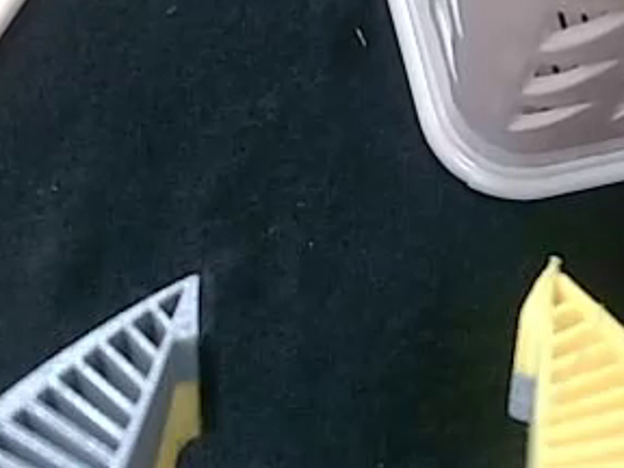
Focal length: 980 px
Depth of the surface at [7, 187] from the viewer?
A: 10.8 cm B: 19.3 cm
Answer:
B: 19.3 cm
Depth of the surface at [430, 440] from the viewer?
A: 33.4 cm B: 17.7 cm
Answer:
B: 17.7 cm
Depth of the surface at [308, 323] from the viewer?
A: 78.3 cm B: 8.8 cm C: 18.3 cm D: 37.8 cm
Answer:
C: 18.3 cm
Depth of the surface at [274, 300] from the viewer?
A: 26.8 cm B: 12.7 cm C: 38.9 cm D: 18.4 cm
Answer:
D: 18.4 cm
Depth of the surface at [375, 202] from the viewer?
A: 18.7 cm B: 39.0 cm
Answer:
A: 18.7 cm
